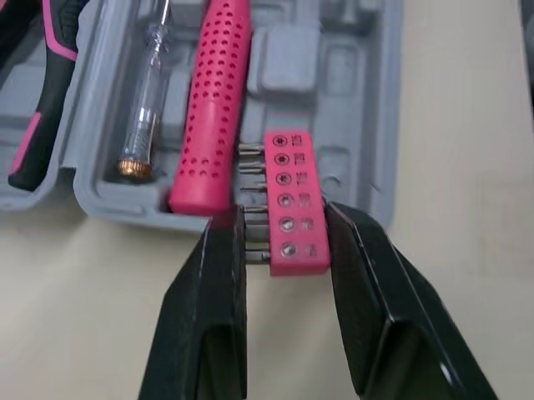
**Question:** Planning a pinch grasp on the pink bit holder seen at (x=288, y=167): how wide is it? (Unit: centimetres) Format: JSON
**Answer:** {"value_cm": 1.7}

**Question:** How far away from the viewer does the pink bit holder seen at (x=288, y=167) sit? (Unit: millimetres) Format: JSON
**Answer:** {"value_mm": 108}

